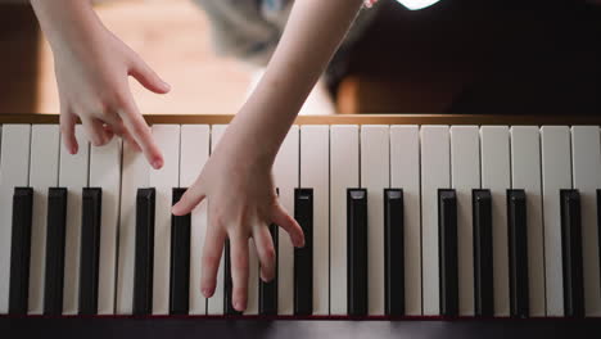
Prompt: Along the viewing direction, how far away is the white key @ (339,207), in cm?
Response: The white key @ (339,207) sits 64.3 centimetres from the camera.

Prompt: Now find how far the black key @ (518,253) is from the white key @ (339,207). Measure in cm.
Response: Measured in 3D, the distance from the white key @ (339,207) to the black key @ (518,253) is 14.2 centimetres.

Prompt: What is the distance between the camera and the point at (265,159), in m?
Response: From where the picture was taken, the point at (265,159) is about 0.579 metres away.

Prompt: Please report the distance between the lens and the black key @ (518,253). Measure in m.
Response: In camera coordinates, the black key @ (518,253) has a depth of 0.635 metres.

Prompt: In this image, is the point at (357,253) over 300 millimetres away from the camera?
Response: Yes.

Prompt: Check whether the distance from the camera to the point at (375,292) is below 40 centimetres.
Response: No.

